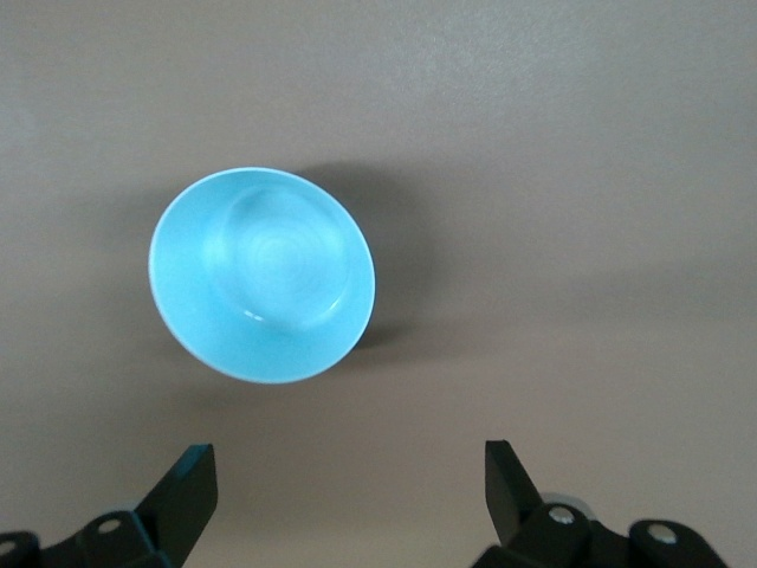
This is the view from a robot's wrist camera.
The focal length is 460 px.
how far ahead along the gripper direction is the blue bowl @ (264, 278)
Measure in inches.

5.6

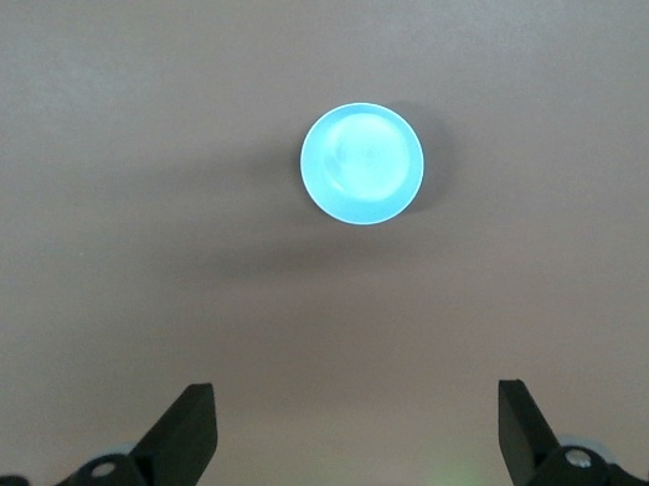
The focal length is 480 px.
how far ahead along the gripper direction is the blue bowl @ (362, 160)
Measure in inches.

14.3

